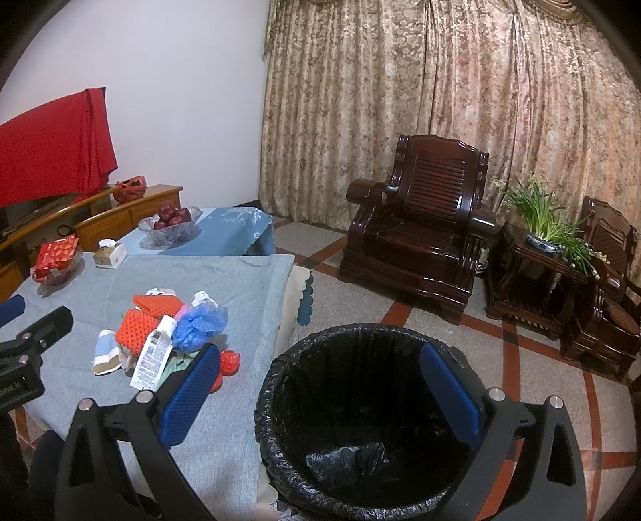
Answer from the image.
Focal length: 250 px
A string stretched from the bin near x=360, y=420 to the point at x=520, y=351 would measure 1.2 meters.
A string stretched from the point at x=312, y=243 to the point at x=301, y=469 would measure 1.9 meters.
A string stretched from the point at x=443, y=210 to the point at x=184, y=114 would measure 2.3 meters.
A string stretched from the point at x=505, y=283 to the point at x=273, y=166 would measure 2.5 meters.
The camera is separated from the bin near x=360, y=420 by 0.5 meters.
